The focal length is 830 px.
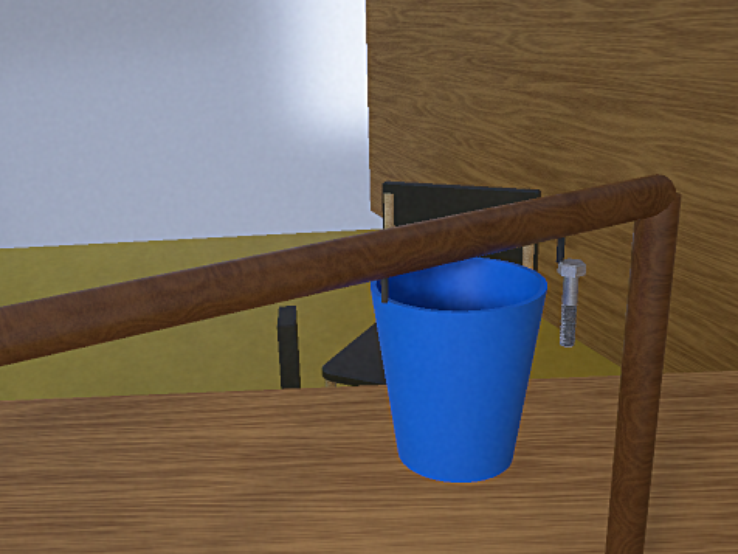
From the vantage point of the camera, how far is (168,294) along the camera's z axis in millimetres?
331

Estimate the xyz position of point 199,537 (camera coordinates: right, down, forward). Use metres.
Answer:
(-0.145, 0.224, 0.697)

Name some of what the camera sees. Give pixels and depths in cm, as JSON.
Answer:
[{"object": "bolt", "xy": [569, 298], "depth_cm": 45.8}, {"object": "cup", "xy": [459, 363], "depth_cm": 39.6}]

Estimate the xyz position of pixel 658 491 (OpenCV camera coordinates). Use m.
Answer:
(0.253, 0.190, 0.766)

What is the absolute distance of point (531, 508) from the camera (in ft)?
2.429

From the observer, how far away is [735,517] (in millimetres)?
728

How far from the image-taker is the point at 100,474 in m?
0.794

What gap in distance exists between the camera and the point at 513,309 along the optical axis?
1.281 feet

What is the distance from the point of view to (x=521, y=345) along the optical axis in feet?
1.326

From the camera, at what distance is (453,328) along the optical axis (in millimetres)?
388

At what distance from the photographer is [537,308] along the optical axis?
1.325ft
